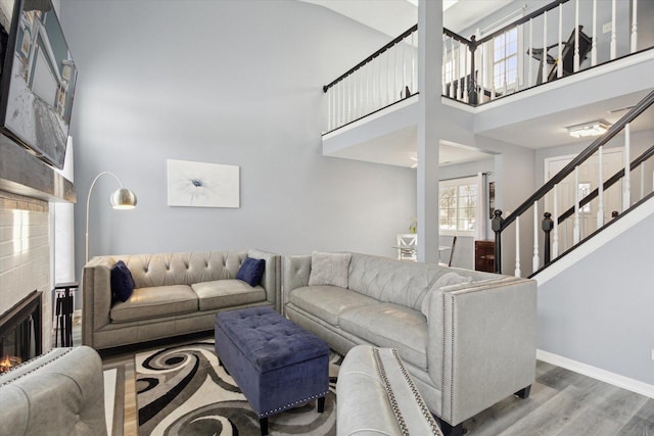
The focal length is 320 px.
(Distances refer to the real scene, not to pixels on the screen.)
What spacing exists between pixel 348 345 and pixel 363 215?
4018 mm

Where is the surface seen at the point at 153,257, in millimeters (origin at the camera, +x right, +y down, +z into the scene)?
(-2037, 469, 3723)

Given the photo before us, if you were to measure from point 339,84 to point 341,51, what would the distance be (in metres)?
1.01

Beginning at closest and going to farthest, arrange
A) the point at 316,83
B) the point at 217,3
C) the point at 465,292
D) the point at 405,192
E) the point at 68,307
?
the point at 465,292 < the point at 68,307 < the point at 217,3 < the point at 316,83 < the point at 405,192

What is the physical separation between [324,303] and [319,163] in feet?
11.1

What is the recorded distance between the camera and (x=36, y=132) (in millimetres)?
1724

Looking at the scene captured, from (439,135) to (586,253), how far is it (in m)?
1.95

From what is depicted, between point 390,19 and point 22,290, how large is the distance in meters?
7.05

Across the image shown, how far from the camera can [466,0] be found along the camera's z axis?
19.8 feet

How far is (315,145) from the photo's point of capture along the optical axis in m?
5.79

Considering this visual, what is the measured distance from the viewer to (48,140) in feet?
6.46

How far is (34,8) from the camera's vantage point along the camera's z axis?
59.0 inches

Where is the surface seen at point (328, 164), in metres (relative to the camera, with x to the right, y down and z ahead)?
(0.03, -1.00, 5.93)

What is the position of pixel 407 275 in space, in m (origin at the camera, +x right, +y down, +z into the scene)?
(0.73, 0.52, 2.89)

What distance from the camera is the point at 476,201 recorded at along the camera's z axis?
616 centimetres

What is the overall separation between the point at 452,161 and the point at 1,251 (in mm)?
6401

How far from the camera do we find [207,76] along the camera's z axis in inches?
187

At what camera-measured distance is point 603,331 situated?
2516mm

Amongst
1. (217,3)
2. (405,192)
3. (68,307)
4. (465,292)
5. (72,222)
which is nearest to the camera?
(465,292)

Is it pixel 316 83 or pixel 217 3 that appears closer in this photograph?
pixel 217 3

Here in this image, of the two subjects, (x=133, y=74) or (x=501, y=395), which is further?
(x=133, y=74)

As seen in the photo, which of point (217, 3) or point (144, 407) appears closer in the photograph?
point (144, 407)

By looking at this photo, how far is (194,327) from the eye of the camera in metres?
3.21
